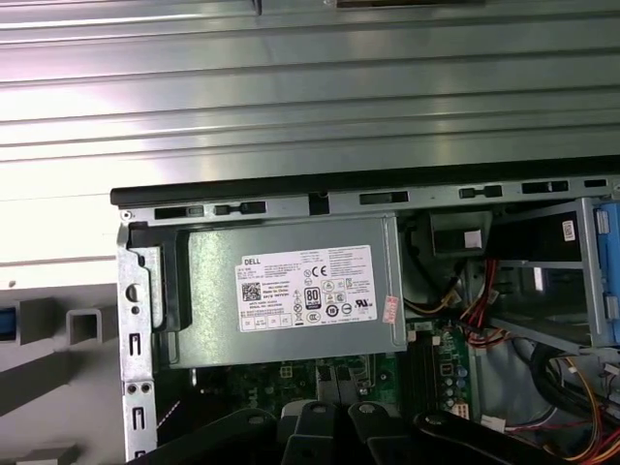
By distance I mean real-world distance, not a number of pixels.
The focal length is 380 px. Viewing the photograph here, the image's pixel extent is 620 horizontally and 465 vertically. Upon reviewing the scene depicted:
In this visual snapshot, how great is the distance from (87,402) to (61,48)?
13.77 inches

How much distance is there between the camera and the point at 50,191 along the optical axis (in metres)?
0.37

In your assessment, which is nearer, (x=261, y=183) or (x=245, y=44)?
(x=261, y=183)

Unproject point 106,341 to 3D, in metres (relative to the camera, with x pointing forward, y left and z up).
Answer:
(0.329, 0.177, -0.090)

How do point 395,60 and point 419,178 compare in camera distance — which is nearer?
point 419,178

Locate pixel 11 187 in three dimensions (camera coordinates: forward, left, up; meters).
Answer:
(0.374, 0.295, 0.050)

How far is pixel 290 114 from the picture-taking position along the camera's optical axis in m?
0.38

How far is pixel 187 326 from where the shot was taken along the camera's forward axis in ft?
0.70

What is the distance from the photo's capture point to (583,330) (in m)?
0.25

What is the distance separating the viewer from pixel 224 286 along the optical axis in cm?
21.5

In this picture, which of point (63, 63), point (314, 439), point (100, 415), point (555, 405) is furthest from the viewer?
point (63, 63)

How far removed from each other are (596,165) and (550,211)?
0.142 feet

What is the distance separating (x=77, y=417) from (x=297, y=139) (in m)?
0.34

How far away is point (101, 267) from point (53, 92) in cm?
18.3

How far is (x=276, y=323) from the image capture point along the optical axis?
0.704ft

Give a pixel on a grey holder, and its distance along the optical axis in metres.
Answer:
[85, 315], 0.334 metres

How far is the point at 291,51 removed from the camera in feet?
1.27

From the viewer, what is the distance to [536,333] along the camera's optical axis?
0.27 metres
